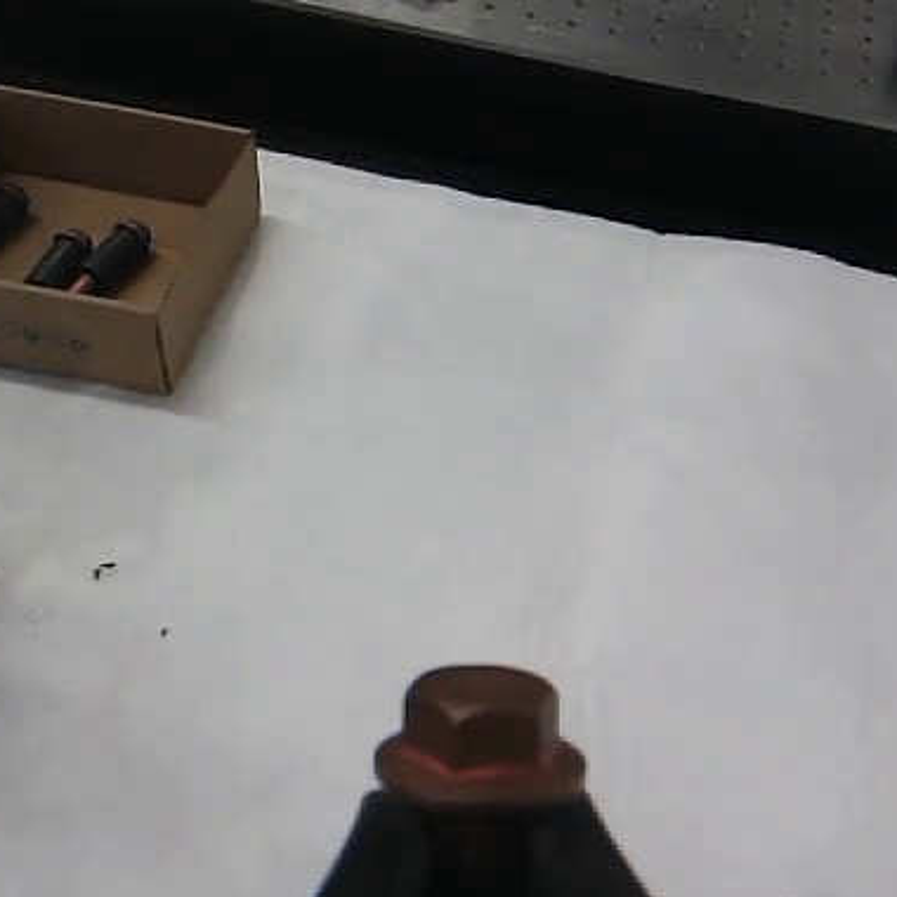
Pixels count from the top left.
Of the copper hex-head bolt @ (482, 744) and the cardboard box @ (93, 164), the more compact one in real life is the copper hex-head bolt.
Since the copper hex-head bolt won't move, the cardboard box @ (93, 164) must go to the right in the image to meet it.
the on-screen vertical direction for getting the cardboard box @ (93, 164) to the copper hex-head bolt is down
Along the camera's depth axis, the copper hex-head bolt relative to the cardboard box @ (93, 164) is closer.
